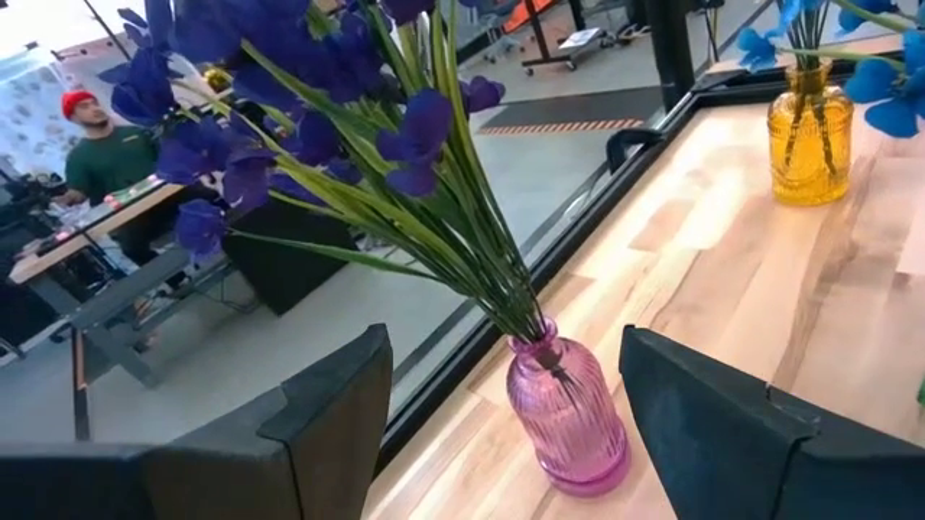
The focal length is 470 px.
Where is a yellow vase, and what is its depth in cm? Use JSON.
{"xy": [811, 110], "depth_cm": 40.9}
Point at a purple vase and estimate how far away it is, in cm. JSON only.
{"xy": [560, 396], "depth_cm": 27.8}
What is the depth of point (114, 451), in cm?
3.5
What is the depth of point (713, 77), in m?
0.716
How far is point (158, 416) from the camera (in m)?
2.238
